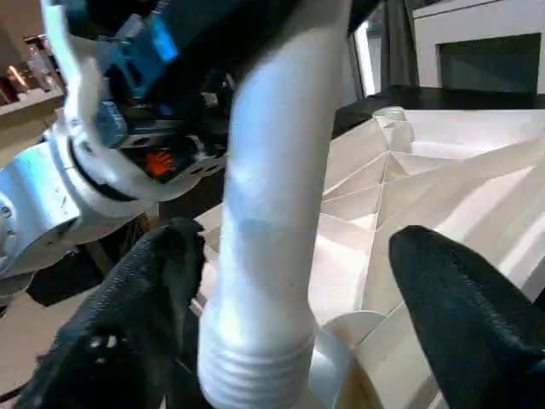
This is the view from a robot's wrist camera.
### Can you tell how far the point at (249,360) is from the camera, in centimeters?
about 9.3 centimeters

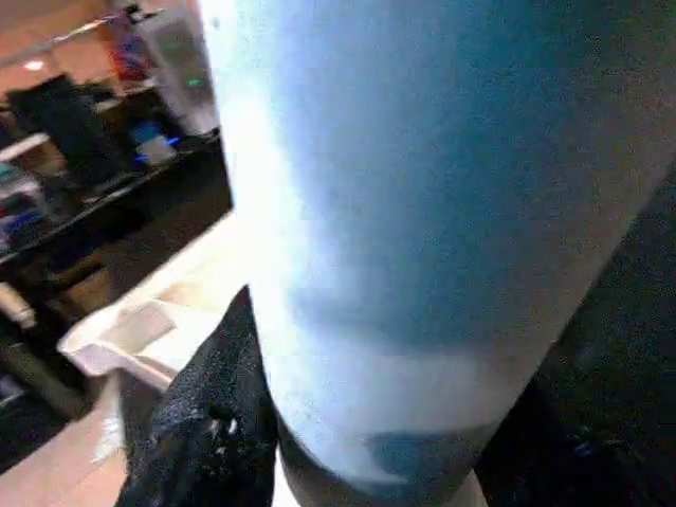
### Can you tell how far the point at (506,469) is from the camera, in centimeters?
about 7.3 centimeters

